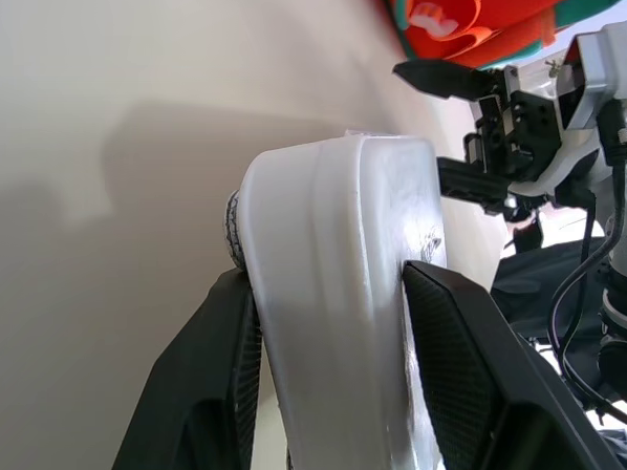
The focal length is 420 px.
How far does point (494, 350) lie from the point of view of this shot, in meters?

0.064 meters

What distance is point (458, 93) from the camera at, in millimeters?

301 millimeters

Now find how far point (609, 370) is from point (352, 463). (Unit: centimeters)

34.4 centimeters

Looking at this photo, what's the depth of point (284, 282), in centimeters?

7.9 centimeters

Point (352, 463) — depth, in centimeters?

8.7 centimeters

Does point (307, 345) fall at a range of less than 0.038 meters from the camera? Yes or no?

No

